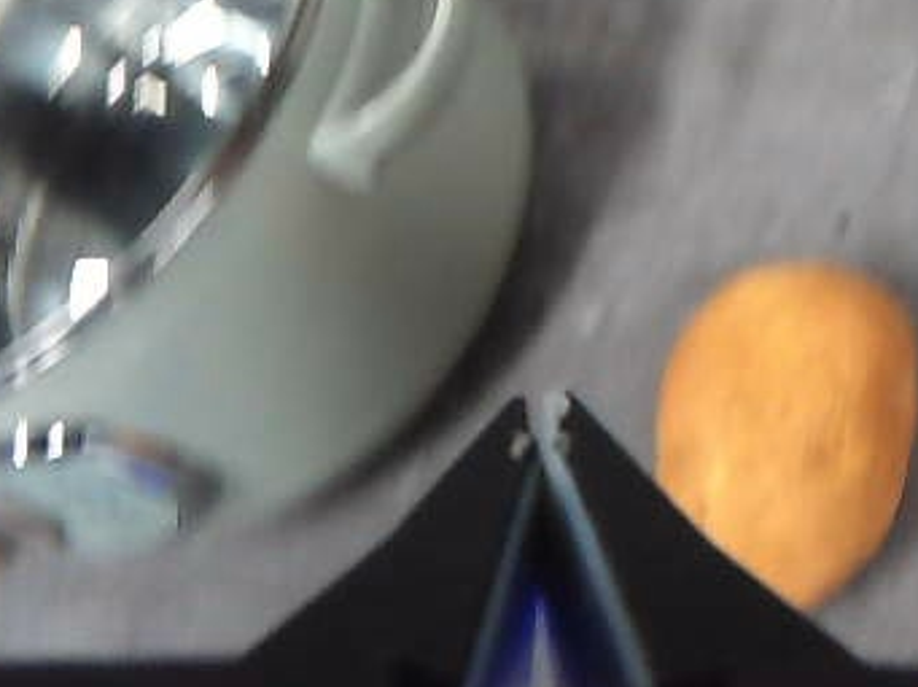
### The pot at pixel (47, 262) won't move. To reach it, does the lid go up or down in the image?
Down

### which way should the gripper go, right or left, to give the lid more room?
Right

### Which way — left or right — should the gripper slide to line up with the pot at pixel (47, 262)?
Left

### Does forward motion of 20cm put the gripper's fingertips on the far side of the point level with the pot at pixel (47, 262)?
No

